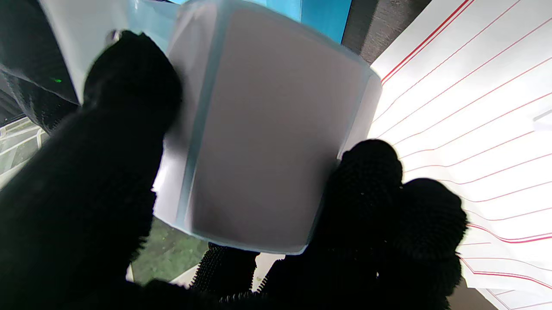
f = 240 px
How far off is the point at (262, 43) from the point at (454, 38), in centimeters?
14.0
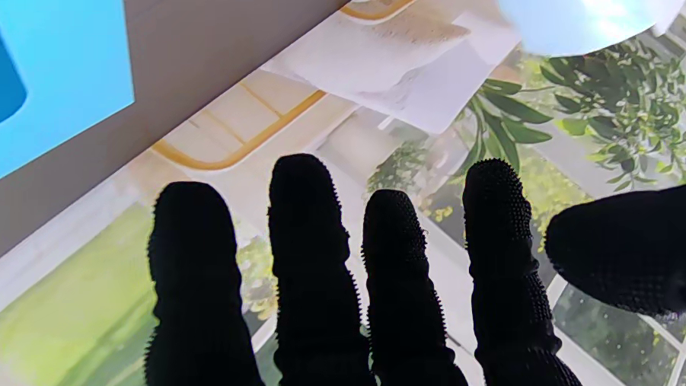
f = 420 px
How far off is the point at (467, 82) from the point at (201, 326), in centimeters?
54.0
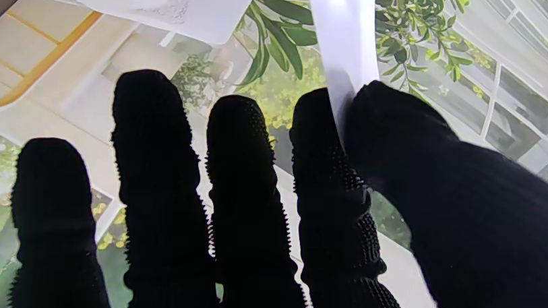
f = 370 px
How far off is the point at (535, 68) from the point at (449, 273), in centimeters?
94.6
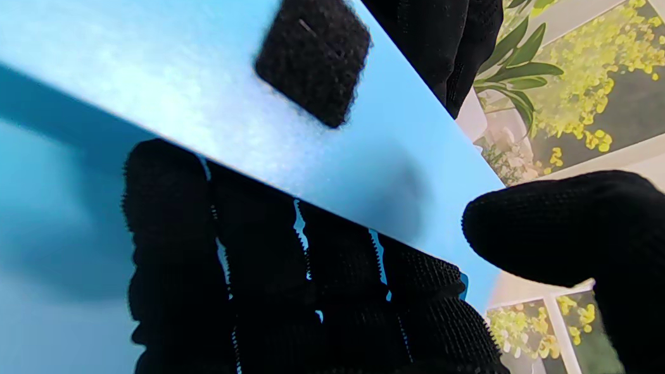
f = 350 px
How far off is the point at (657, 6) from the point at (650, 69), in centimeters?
8.4
